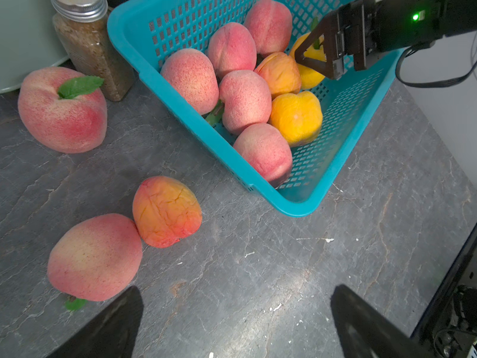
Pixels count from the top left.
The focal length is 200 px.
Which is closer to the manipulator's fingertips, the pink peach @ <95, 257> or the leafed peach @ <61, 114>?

pink peach

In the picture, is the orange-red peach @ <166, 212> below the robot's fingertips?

No.

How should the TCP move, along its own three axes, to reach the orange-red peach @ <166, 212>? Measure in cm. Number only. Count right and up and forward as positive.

-6.8, -2.6, +9.9

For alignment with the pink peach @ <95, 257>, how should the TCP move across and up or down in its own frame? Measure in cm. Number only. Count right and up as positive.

-11.8, -4.0

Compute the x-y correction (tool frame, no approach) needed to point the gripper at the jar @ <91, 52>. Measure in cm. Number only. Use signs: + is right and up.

-14.5, +10.5

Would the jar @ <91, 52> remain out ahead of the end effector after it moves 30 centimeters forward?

No.

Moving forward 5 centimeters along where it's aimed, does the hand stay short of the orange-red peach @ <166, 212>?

Yes.

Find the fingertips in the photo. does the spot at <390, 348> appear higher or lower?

Lower.

